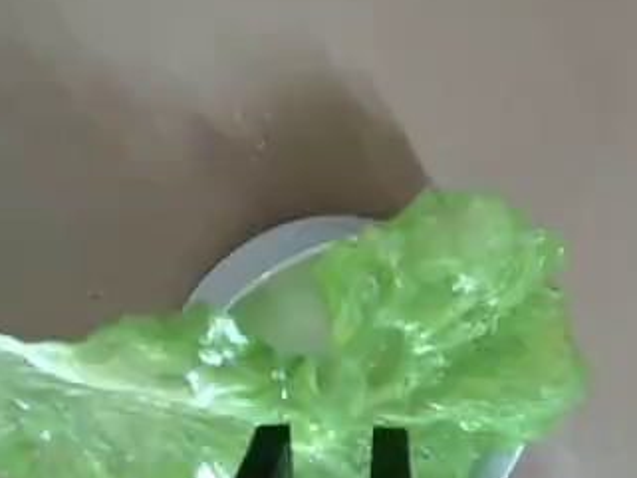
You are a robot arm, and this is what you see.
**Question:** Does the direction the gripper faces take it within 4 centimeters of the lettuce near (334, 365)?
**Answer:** yep

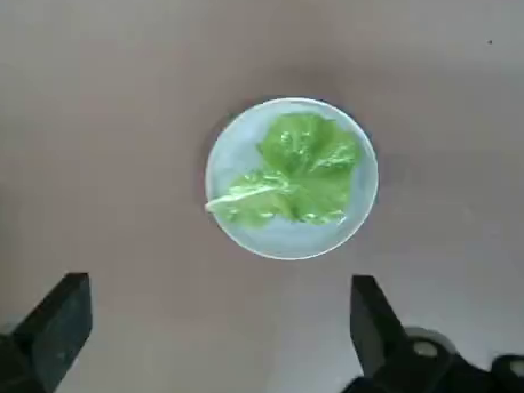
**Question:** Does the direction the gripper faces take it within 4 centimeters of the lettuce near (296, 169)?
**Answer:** nope

